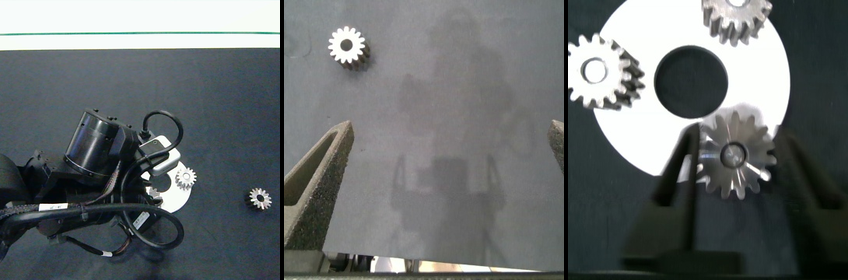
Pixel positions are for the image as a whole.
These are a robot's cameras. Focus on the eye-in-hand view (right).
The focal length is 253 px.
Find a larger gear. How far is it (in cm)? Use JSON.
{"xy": [735, 155], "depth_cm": 12.6}
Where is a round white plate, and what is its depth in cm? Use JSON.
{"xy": [639, 144], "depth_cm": 17.0}
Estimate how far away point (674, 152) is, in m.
0.105
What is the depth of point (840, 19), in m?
0.182
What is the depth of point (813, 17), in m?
0.180
